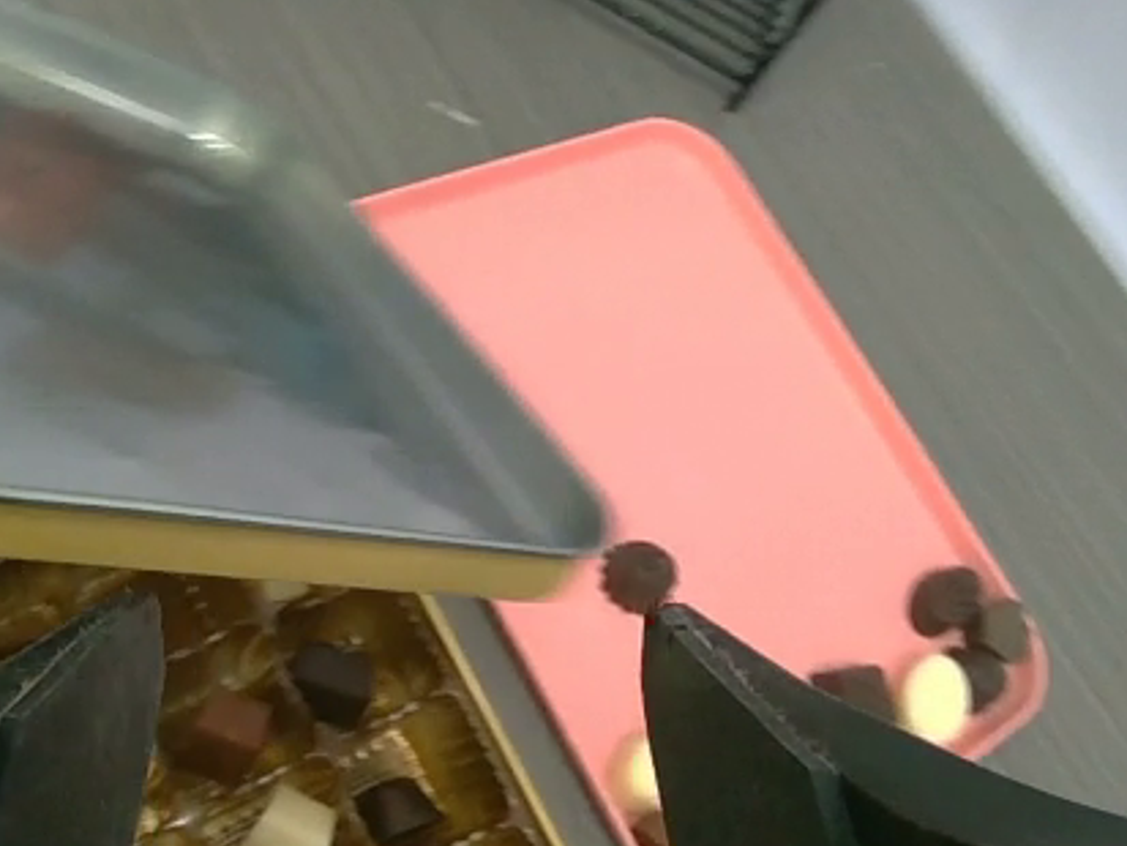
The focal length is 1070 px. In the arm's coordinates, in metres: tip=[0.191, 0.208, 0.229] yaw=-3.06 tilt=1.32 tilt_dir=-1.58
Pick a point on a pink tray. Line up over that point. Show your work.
Pink tray: pixel (612, 263)
Where the gripper would land: (212, 810)
Gap right in the picture ≈ 0.154 m
Gap up in the picture ≈ 0.238 m
Picture right, in the arm's axes = (cos(yaw), sin(yaw)) = (cos(-3.06), sin(-3.06)) = (-0.997, -0.082)
Picture up, in the arm's axes = (-sin(yaw), cos(yaw)) = (0.082, -0.997)
Move = gap right * picture right + gap up * picture up = 0.154 * (-0.997, -0.082) + 0.238 * (0.082, -0.997) = (-0.134, -0.250) m
Goal = tip + move = (0.191, 0.208) + (-0.134, -0.250) = (0.057, -0.042) m
Distance to move = sqrt((-0.134)^2 + (-0.250)^2) = 0.284 m
Lined up before moving (within 0.02 m)? 0.284 >= 0.02, so no
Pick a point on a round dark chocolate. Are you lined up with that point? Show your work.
Round dark chocolate: pixel (637, 569)
Where the gripper would land: (212, 810)
Gap right in the picture ≈ 0.149 m
Gap up in the picture ≈ 0.094 m
Picture right, in the arm's axes = (cos(yaw), sin(yaw)) = (cos(-3.06), sin(-3.06)) = (-0.997, -0.082)
Picture up, in the arm's axes = (-sin(yaw), cos(yaw)) = (0.082, -0.997)
Move = gap right * picture right + gap up * picture up = 0.149 * (-0.997, -0.082) + 0.094 * (0.082, -0.997) = (-0.141, -0.106) m
Goal = tip + move = (0.191, 0.208) + (-0.141, -0.106) = (0.050, 0.102) m
Distance to move = sqrt((-0.141)^2 + (-0.106)^2) = 0.176 m
Lined up (within 0.02 m)? 0.176 >= 0.02, so no
